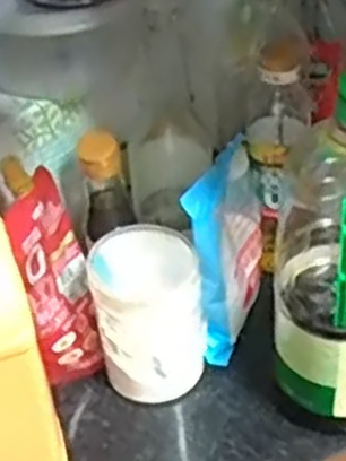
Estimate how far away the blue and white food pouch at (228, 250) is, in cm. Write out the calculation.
Opposite edges: (241, 134), (213, 365)
Real span ≈ 20.0 cm
Span in pixels = sqrt((241 - 213)^2 + (365 - 134)^2) = 233 px
Focal length ≈ 850 px
Depth = focal length * real span / span in pixels = 850 * 20.0 / 233 = 73.0 cm
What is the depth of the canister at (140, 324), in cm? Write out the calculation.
Opposite edges: (134, 224), (165, 402)
Real span ≈ 14.6 cm
Span in pixels = sqrt((165 - 134)^2 + (402 - 224)^2) = 181 px
Depth = focal length * real span / span in pixels = 850 * 14.6 / 181 = 68.6 cm
